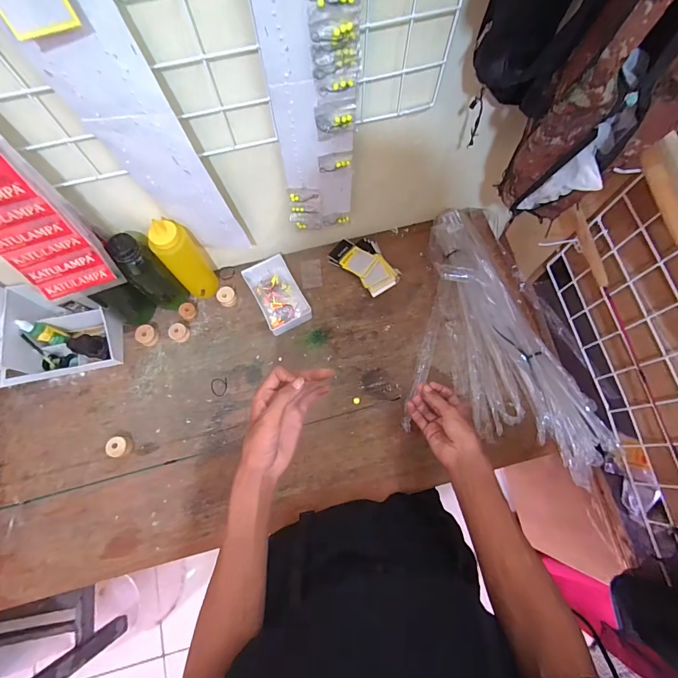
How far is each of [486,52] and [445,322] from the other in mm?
410

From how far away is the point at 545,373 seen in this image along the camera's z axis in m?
0.639

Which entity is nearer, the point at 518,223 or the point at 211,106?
the point at 211,106

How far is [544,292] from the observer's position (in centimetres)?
78.1

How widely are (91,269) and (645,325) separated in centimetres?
80.5

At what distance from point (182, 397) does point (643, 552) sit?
846 millimetres

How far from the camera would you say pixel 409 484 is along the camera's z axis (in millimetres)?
626

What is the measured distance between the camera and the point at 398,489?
0.623m

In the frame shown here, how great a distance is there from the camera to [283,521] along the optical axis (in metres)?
0.612

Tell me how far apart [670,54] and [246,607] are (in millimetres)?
659

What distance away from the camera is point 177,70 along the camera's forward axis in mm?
391

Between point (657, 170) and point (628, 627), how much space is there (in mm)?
599

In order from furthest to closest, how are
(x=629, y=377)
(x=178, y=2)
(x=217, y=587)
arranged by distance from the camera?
(x=629, y=377)
(x=217, y=587)
(x=178, y=2)

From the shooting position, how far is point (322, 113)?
0.448 m

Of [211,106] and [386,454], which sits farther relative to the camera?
[386,454]

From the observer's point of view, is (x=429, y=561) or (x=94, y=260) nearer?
(x=429, y=561)

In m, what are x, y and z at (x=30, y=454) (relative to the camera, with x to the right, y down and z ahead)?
(-0.526, 0.198, 0.639)

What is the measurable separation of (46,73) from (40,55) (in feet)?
0.053

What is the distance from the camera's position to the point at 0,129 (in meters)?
0.389

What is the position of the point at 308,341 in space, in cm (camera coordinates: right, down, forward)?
(-5.8, 0.6, 70.3)

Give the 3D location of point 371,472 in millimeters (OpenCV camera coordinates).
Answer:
(55, 225, 630)

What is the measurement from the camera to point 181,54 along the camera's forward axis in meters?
0.376

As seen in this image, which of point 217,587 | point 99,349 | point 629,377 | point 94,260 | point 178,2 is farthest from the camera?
point 99,349
